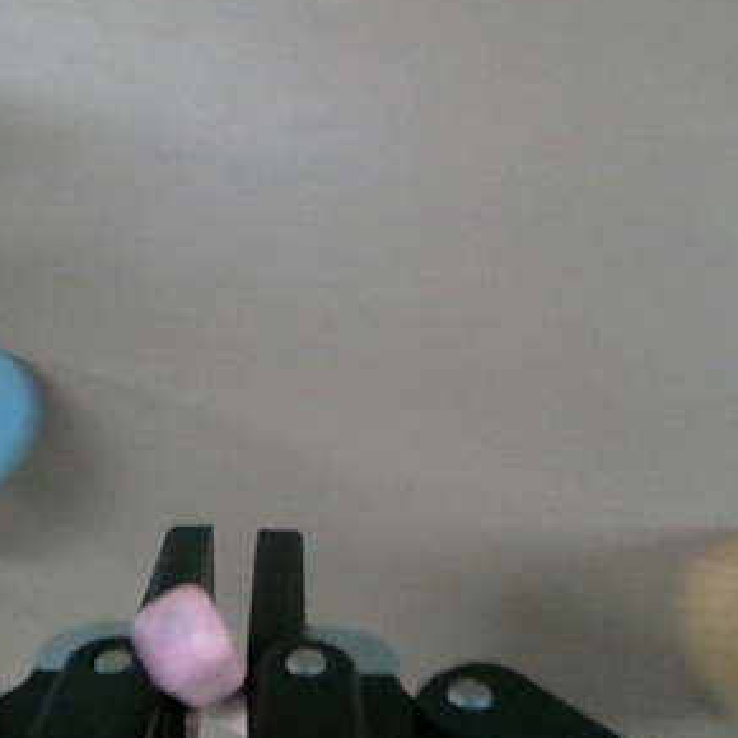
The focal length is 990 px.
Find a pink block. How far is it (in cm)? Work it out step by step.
Position in the image: (187, 652)
Edges: (159, 596), (213, 703)
Apparent size = sqrt((213 - 159)^2 + (703 - 596)^2) = 120 px
Physical size ≈ 1.5 cm
Distance = focal length * physical size / apparent size = 990 * 1.5 / 120 = 12.4 cm
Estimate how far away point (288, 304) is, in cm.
45.1
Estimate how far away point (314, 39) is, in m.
0.46
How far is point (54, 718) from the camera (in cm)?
10.6
